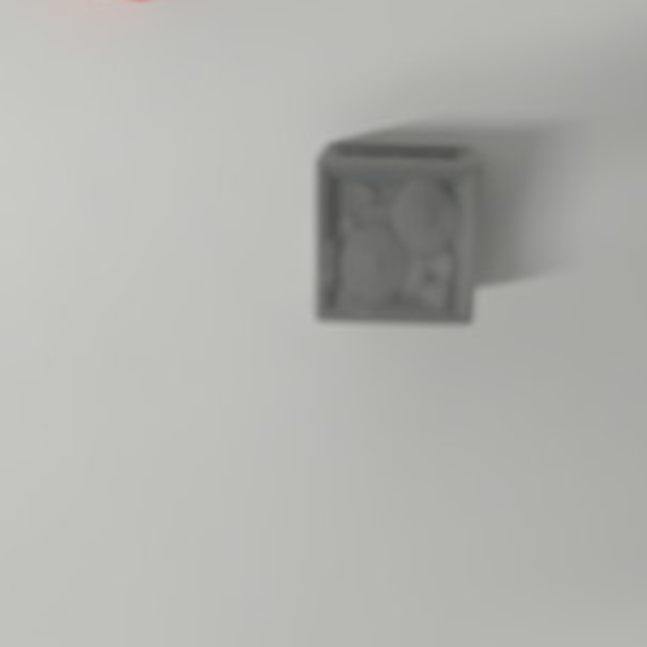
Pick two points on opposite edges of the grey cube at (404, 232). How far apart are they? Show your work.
Real size ≈ 5.0 cm
Opposite edges: (321, 232), (473, 232)
Size in the image = 473 − 321 = 152 px
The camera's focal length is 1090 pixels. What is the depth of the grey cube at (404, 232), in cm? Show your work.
Depth = focal length × real size / size in the image = 1090 × 5.0 / 152 = 35.9 cm
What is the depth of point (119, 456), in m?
0.43
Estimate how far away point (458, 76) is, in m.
0.39
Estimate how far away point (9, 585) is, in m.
0.45
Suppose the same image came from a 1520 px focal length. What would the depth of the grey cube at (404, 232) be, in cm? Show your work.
Depth = focal length × real size / size in the image = 1520 × 5.0 / 152 = 50.0 cm
